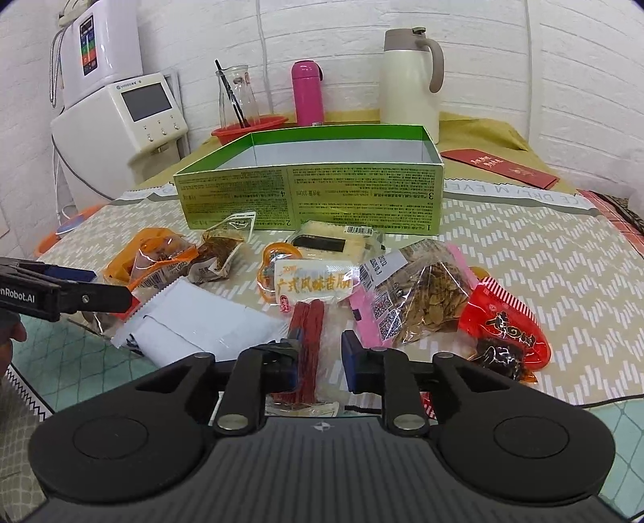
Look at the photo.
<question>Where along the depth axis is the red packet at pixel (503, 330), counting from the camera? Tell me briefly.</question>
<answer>0.146 m from the camera.</answer>
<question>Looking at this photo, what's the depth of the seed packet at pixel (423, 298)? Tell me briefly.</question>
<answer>Close to 0.171 m.</answer>
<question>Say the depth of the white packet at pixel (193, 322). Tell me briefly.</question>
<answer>Maybe 0.176 m.</answer>
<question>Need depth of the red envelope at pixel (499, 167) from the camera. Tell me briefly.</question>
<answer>It's 0.441 m away.</answer>
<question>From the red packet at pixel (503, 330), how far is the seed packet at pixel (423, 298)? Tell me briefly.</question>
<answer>Approximately 0.053 m.</answer>
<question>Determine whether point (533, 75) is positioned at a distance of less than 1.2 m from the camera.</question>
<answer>yep</answer>
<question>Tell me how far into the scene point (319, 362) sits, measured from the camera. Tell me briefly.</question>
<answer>Approximately 0.168 m.</answer>
